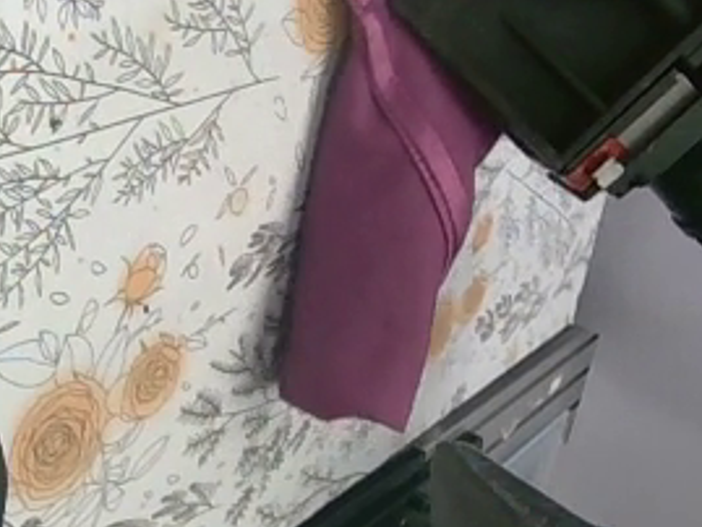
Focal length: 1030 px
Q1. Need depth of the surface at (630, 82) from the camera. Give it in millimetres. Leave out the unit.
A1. 357

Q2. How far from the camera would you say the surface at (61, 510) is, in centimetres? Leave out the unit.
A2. 30.4

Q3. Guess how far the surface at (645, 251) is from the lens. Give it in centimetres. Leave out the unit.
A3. 73.9

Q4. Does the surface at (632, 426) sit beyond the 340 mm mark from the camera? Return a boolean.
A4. True

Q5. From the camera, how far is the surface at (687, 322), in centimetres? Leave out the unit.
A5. 73.9

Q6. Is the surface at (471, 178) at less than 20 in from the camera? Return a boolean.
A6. True

